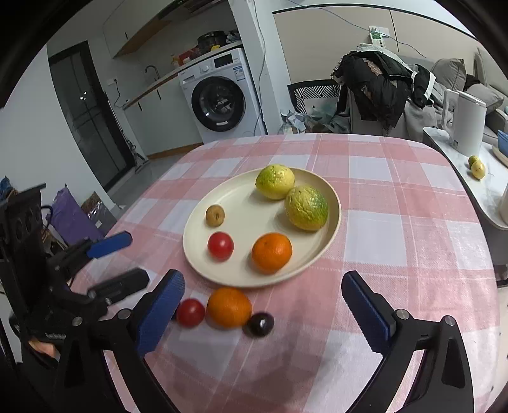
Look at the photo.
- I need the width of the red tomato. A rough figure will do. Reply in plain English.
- The width of the red tomato is 30mm.
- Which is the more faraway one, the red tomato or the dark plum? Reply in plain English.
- Of the two, the red tomato and the dark plum, the farther is the red tomato.
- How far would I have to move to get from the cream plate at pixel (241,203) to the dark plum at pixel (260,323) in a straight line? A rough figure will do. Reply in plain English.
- From the cream plate to the dark plum it is 184mm.
